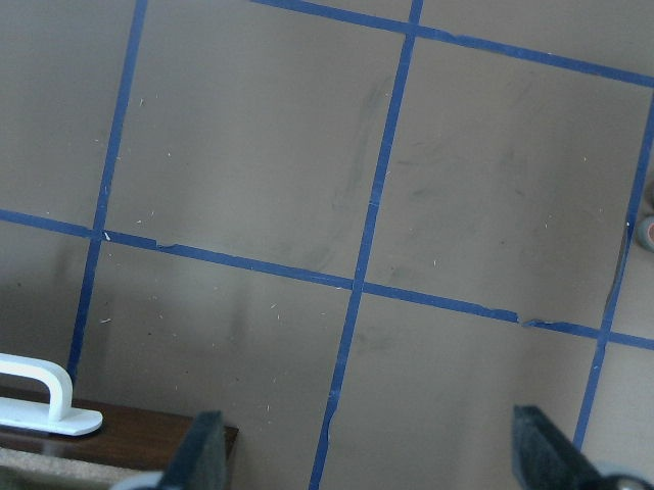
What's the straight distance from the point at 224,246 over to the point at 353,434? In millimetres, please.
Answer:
214 millimetres
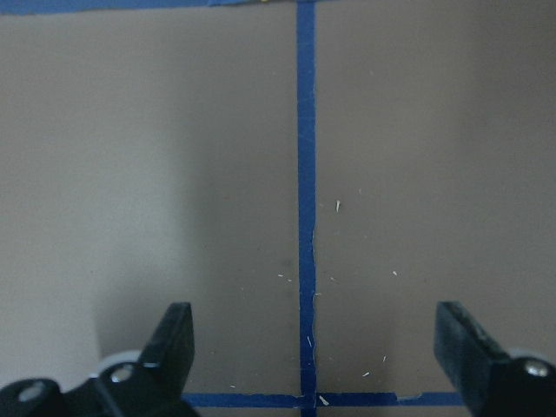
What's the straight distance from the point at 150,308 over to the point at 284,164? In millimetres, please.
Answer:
120 millimetres
